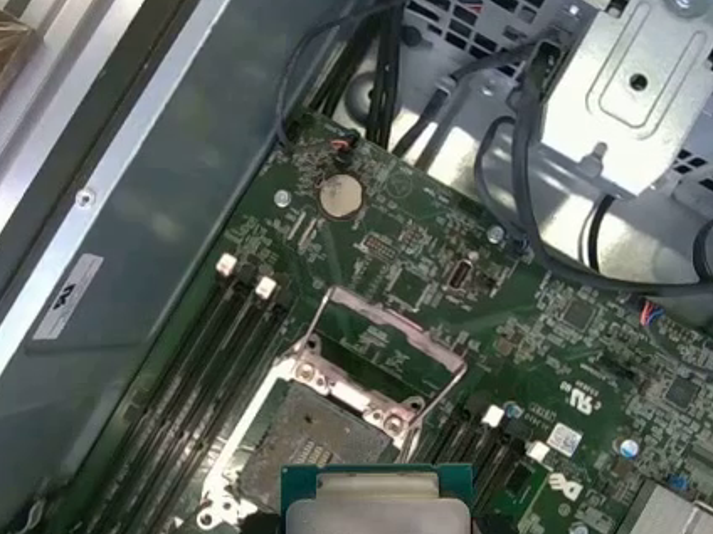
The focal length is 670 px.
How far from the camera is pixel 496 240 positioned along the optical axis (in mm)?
312

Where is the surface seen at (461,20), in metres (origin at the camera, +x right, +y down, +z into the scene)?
(0.047, -0.110, 0.302)

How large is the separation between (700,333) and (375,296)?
0.494 ft

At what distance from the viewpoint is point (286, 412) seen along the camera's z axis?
30.3 cm

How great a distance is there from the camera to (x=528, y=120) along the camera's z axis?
0.801 feet

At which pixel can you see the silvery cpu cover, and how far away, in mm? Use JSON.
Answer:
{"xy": [397, 316], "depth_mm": 291}

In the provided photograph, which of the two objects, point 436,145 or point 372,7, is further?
point 436,145

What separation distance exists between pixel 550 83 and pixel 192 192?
139 mm

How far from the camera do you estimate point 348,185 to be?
1.015 feet

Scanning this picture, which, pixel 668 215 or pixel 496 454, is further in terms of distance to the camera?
pixel 668 215

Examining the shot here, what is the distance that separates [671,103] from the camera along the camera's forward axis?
23.5cm

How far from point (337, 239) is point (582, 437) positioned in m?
0.14

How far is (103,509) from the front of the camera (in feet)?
0.98

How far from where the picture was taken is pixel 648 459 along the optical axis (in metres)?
0.30

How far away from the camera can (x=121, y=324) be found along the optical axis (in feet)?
0.85

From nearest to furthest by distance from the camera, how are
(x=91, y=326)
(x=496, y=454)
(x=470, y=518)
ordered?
(x=470, y=518), (x=91, y=326), (x=496, y=454)

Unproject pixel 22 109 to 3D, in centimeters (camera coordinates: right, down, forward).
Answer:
(-17.4, -8.2, 34.3)

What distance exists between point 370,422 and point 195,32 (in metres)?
0.19
